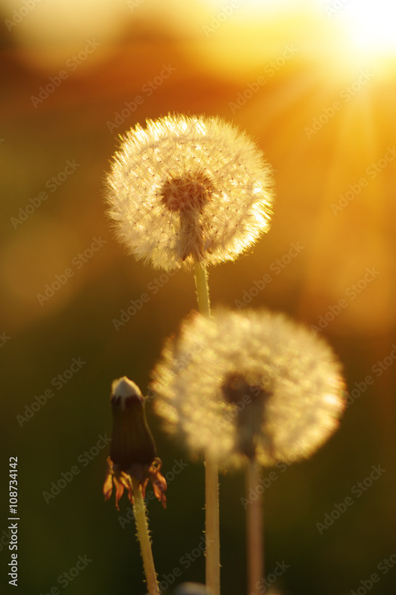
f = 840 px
The depth of the dark brown seed head core seen at (247, 410) is 19 cm.
The depth of the spot at pixel (246, 217) is 24 cm.
The depth of the withered dandelion flower is 21 cm.
The depth of the dandelion stem seen at (202, 288) is 22 cm.
The depth of the spot at pixel (192, 440) is 20 cm.
